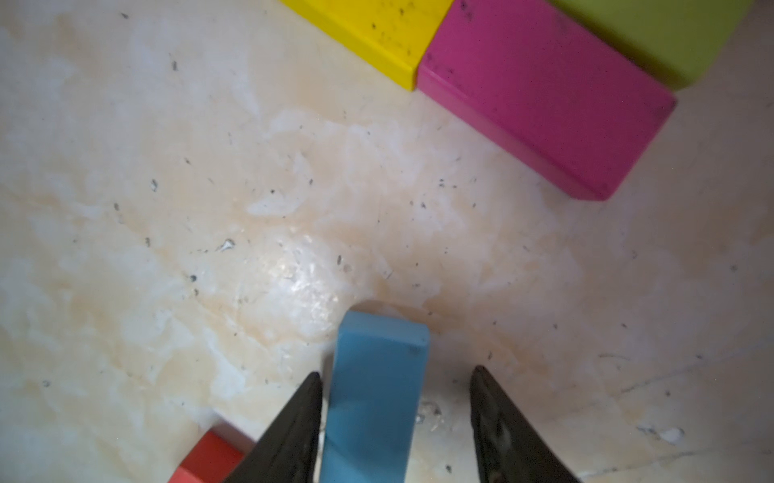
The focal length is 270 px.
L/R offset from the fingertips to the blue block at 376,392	0.4 centimeters left
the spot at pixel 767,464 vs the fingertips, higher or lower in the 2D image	Lower
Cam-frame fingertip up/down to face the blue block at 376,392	Up
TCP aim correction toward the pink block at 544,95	3.9 centimeters right, 8.7 centimeters up
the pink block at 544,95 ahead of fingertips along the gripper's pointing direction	1.5 centimeters
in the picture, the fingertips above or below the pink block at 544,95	Below
